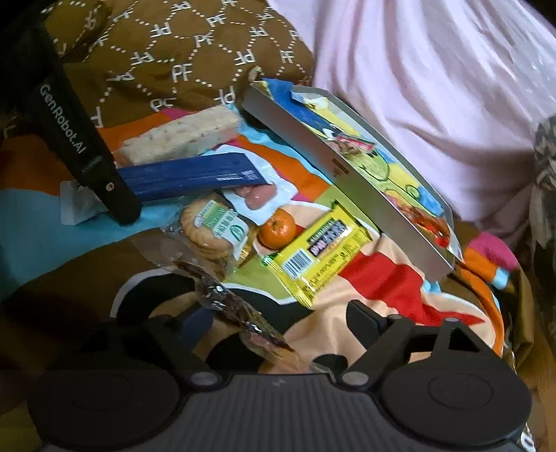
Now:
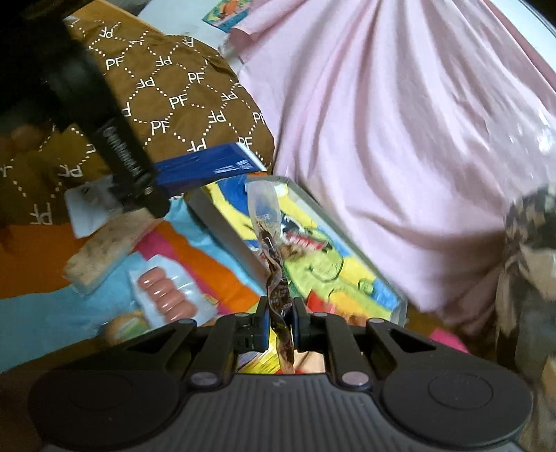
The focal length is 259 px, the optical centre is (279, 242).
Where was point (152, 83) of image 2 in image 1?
[188, 6]
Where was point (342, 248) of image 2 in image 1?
[386, 155]
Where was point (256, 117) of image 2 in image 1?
[293, 34]
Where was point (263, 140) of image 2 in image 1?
[303, 54]
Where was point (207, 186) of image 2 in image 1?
[262, 84]
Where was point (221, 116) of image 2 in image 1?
[262, 32]
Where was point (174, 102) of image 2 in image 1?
[212, 21]
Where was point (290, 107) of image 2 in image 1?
[323, 28]
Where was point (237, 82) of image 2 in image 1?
[268, 6]
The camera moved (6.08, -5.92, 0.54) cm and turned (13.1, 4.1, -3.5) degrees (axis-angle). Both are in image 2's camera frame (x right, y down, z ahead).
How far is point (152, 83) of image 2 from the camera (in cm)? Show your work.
In image 1: (188, 6)
Lens distortion: too large to triangulate
Estimated depth ≈ 32.4 cm
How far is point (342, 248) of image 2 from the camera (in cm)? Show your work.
In image 1: (386, 155)
Lens distortion: too large to triangulate
Estimated depth ≈ 48.9 cm
